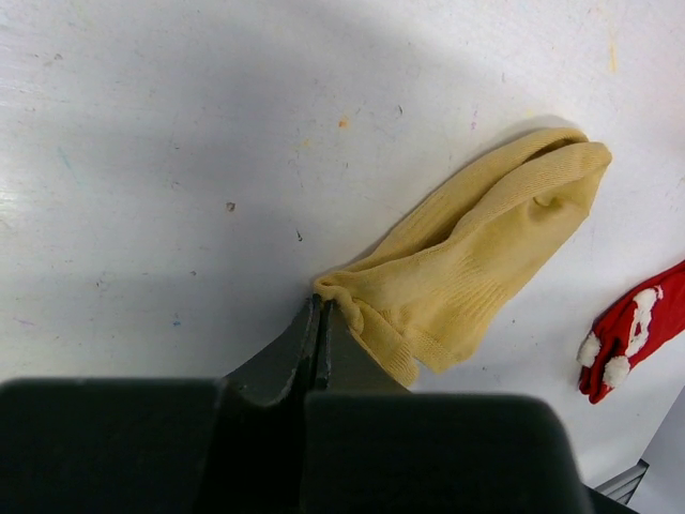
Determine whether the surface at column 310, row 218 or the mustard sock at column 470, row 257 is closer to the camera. the surface at column 310, row 218
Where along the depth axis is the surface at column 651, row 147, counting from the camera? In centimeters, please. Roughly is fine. 24 centimeters
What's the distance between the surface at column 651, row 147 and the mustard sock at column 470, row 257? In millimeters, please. 155 millimeters
